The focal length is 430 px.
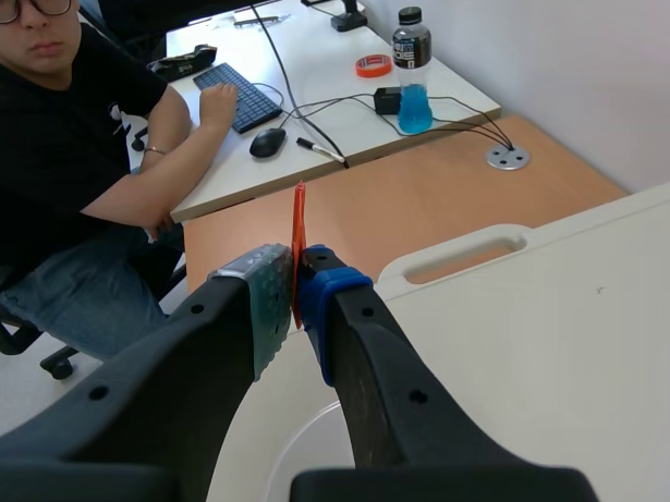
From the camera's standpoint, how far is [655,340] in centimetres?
26.4

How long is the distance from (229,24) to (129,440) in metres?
1.76

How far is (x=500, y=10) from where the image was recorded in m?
0.80

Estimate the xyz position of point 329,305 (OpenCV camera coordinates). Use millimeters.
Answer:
(-1, 13, 103)

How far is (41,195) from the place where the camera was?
72.8 centimetres

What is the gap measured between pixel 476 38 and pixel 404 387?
3.311 feet

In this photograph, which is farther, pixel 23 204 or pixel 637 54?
pixel 23 204

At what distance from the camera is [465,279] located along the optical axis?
0.32 m

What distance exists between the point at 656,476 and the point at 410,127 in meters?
0.74

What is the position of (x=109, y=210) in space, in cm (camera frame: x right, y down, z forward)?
(-40.0, -7.1, 75.2)

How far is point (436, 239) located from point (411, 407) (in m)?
0.62

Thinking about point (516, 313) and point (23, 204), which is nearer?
point (516, 313)

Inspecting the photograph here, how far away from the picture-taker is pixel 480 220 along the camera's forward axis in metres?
0.68

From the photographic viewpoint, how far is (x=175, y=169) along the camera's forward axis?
2.698 feet

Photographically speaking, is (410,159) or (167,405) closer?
(167,405)

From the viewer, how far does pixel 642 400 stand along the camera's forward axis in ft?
0.79

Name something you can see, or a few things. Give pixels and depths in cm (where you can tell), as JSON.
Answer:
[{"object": "person", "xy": [80, 157], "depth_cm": 74.1}, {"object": "thin orange handle", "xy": [299, 239]}]

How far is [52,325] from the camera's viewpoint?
2.937 ft
